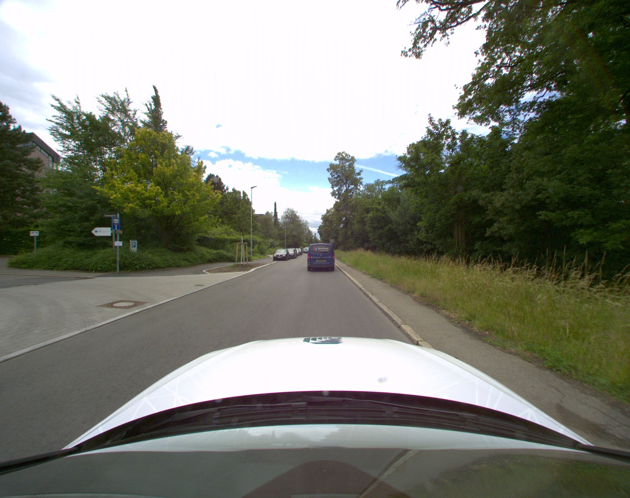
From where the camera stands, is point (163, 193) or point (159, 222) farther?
point (159, 222)

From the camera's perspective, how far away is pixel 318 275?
43.9ft

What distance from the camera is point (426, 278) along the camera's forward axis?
24.4ft

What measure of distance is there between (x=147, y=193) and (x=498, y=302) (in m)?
17.1

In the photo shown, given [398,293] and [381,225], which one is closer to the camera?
[398,293]

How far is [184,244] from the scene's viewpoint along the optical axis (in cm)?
1906

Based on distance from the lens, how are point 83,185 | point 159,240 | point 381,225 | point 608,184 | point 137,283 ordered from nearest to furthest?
point 608,184, point 137,283, point 83,185, point 159,240, point 381,225

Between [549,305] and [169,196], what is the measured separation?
18.6 m

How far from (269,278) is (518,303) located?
10283 mm

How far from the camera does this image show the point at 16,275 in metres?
10.7

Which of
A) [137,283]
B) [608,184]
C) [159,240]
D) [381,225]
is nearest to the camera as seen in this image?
[608,184]

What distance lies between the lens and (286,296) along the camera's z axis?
24.9 ft

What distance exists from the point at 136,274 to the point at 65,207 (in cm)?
624

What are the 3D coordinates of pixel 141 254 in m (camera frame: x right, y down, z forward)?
(-10.05, 0.40, 13.32)

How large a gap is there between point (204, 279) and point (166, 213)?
667cm

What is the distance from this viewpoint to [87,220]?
14024mm

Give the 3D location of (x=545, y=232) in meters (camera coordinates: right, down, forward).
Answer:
(9.42, -0.64, 9.83)

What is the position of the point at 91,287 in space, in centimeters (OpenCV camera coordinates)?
(-796, 137, 825)

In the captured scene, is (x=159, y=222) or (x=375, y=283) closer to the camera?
(x=375, y=283)

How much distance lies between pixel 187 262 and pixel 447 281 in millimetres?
17299

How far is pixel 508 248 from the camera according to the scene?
11.6 m

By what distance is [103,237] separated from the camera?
554 inches

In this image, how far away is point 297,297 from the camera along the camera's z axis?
721cm
